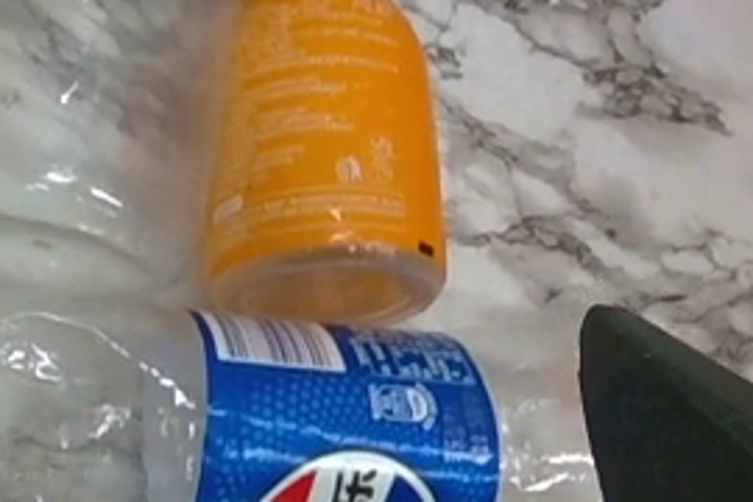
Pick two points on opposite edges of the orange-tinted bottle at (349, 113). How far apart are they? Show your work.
Physical span ≈ 5.4 cm
Endpoints: (231, 101), (433, 122)
Span in the image = sqrt((433 - 231)^2 + (122 - 101)^2) = 203 px
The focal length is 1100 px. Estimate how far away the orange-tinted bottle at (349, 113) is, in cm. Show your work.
Depth = focal length * physical span / span in the image = 1100 * 5.4 / 203 = 29.3 cm
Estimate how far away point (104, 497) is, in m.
0.244
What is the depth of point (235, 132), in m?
0.287
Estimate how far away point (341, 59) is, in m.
0.285
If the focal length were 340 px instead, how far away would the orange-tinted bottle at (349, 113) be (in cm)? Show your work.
Depth = focal length * physical span / span in the image = 340 * 5.4 / 203 = 9.0 cm
